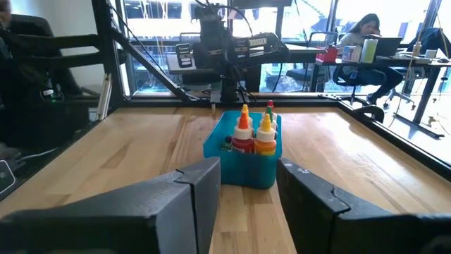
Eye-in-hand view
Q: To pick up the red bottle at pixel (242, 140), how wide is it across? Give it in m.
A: roughly 0.027 m
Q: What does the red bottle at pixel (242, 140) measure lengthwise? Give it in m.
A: roughly 0.060 m
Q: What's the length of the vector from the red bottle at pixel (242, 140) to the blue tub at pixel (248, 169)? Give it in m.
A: roughly 0.047 m
